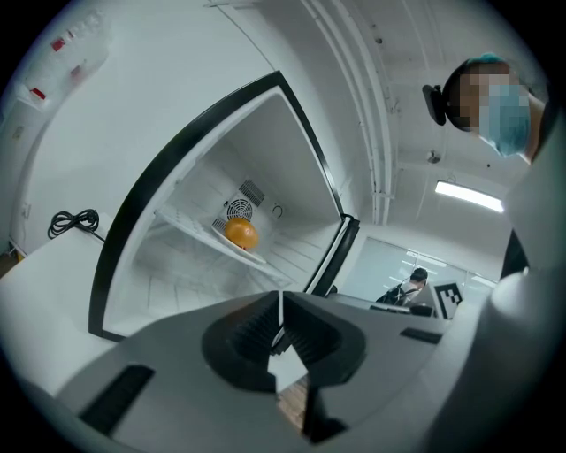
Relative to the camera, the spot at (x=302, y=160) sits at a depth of 25 centimetres.
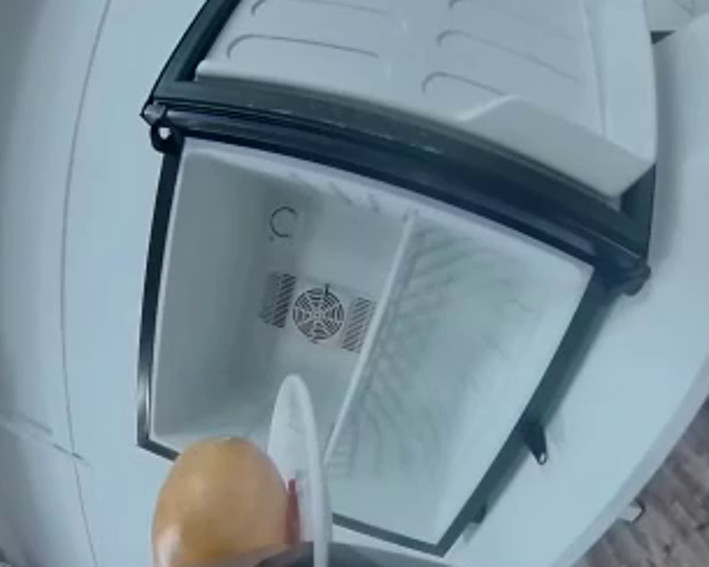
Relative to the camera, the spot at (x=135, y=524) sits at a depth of 127 centimetres.
